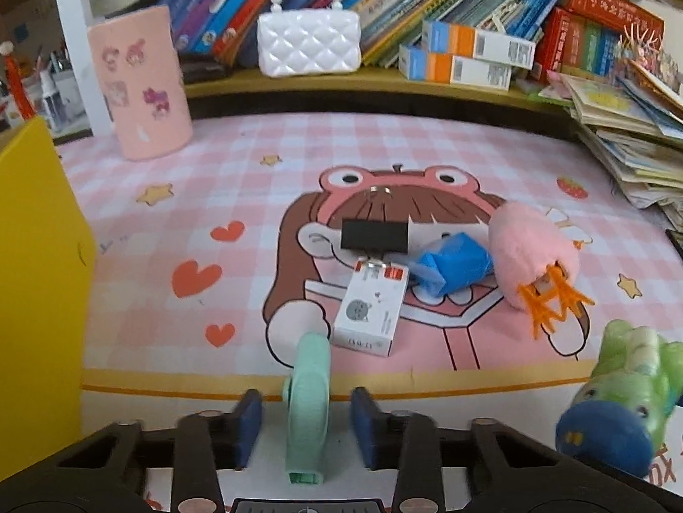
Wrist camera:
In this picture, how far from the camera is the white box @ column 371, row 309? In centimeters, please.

Its depth is about 18.8 cm.

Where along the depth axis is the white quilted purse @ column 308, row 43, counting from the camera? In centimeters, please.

Approximately 36.3 cm.

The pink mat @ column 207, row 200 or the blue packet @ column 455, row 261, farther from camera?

The pink mat.

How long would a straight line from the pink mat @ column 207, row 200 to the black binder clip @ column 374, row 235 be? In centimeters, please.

Around 14.6 cm, point to point.

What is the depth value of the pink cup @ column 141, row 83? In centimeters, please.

It's 28.9 cm away.

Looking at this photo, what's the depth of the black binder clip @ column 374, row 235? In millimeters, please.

The depth is 217 mm.

